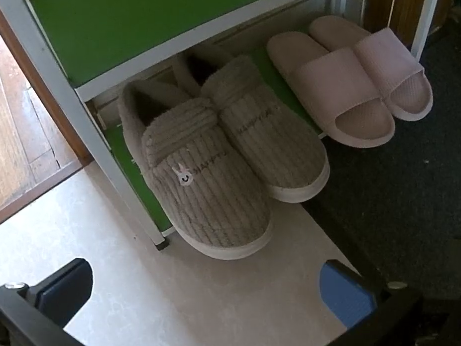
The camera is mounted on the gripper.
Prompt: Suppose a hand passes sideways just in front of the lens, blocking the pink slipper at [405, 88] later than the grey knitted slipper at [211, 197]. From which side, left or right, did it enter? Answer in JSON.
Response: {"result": "left"}

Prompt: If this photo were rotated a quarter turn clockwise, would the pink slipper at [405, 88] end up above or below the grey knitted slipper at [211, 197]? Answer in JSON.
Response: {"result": "below"}

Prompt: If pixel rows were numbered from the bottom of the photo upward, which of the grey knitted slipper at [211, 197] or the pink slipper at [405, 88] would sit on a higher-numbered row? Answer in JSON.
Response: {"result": "the pink slipper"}

